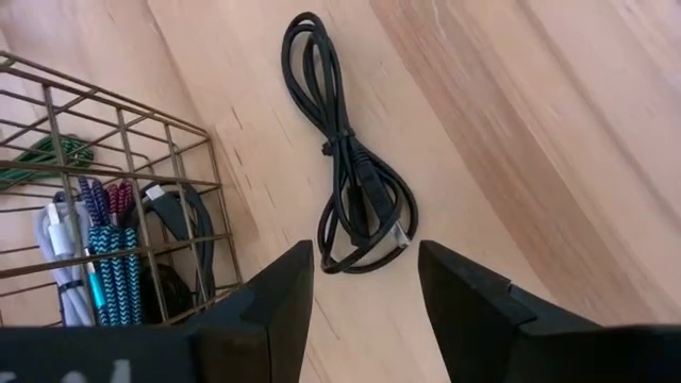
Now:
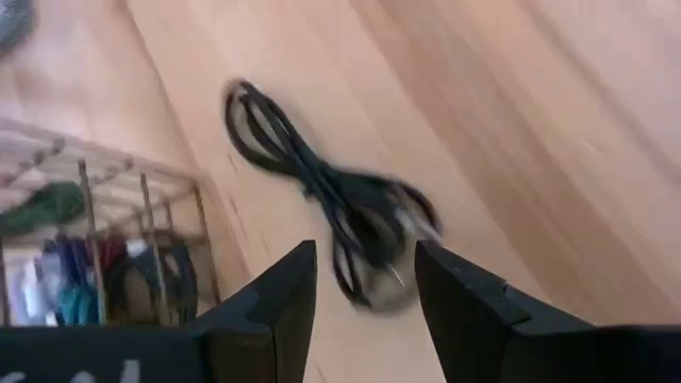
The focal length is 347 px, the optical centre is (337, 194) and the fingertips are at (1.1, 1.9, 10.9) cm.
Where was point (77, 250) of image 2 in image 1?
[99, 193]
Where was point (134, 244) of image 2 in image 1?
[151, 190]
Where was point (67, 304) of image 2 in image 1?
[99, 240]
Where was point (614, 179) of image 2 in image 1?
[580, 158]
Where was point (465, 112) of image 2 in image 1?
[458, 89]
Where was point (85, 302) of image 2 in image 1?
[115, 238]
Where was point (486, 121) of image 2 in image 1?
[477, 101]
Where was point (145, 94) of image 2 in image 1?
[147, 46]
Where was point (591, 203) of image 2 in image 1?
[560, 177]
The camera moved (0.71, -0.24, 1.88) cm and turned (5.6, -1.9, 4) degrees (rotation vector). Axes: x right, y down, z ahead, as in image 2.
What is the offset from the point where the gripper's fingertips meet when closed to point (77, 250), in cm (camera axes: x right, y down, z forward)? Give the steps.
Match in image 1: (99, 193)
Lens distortion: small
With the camera's turn undone = (99, 193) rotated by (-5.6, 1.9, -4) degrees = (116, 243)
Disparity in x = 116 − 77 = 39 px
Pixels from centre = 116 − 337 = -221 px
Depth = (focal length × move right − pixels from centre × move ahead) ÷ disparity = (347 × 0.71 − (-221) × 1.88) ÷ 39 = (246.37 − (-415.48)) ÷ 39 = 661.85 ÷ 39 = 17.0 cm
Right of the camera ≈ -12.9 cm
Down from the camera ≈ 2.8 cm
Offset = (right, down, depth) − fingertips = (-12.9, 2.8, 17.0) − (1.1, 1.9, 10.9) = (-14.0, 0.9, 6.1) cm
If I closed now, would that point be between the fingertips? no
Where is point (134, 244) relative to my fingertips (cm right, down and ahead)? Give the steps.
Match in image 1: (151, 190)
Lens distortion: small
With the camera's turn undone = (151, 190) rotated by (-5.6, 1.9, -4) degrees = (166, 236)
Disparity in x = 166 − 134 = 32 px
Pixels from centre = 166 − 337 = -171 px
Depth = (focal length × move right − pixels from centre × move ahead) ÷ disparity = (347 × 0.71 − (-171) × 1.88) ÷ 32 = (246.37 − (-321.48)) ÷ 32 = 567.85 ÷ 32 = 17.7 cm
Right of the camera = (x − centre x) × depth ÷ focal length = (134 − 337) × 17.7 ÷ 347 = -10.4 cm
Down from the camera = (y − centre y) × depth ÷ focal length = (244 − 194) × 17.7 ÷ 347 = 2.6 cm
Offset = (right, down, depth) − fingertips = (-10.4, 2.6, 17.7) − (1.1, 1.9, 10.9) = (-11.5, 0.7, 6.8) cm
If I closed now, would that point be between the fingertips? no
